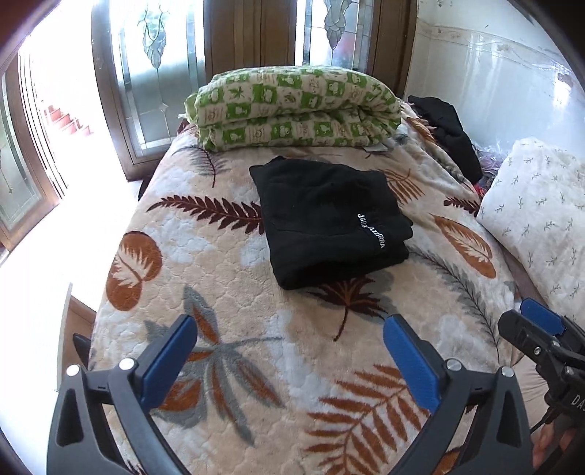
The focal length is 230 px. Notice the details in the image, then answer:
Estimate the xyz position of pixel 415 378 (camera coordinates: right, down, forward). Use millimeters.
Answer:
(53, 54, 72)

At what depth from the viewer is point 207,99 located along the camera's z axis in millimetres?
300

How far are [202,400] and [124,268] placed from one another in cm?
20.7

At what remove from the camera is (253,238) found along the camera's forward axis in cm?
28.3

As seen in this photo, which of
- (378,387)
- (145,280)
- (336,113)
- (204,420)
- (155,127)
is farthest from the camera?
(155,127)

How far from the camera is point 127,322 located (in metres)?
0.202

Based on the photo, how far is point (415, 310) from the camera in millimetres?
232

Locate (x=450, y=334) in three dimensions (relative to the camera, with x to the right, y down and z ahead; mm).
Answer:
(199, 103, 210)

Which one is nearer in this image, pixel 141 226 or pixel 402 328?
pixel 402 328

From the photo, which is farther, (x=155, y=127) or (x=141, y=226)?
(x=155, y=127)

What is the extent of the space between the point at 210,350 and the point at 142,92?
49.86 inches

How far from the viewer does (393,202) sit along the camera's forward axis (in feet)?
0.934

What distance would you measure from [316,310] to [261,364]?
0.081m

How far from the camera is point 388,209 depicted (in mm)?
281

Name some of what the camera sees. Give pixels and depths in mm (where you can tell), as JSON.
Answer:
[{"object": "black pants", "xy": [329, 223], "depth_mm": 261}, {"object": "leaf-patterned blanket", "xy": [234, 300], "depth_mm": 229}, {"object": "folded green-and-white checked quilt", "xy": [293, 109], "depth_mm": 367}, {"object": "white sprig-patterned pillow", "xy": [538, 219]}]

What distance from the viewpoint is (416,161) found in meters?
0.436

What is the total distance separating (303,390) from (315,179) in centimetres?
25.1

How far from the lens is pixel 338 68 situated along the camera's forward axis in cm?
34.3
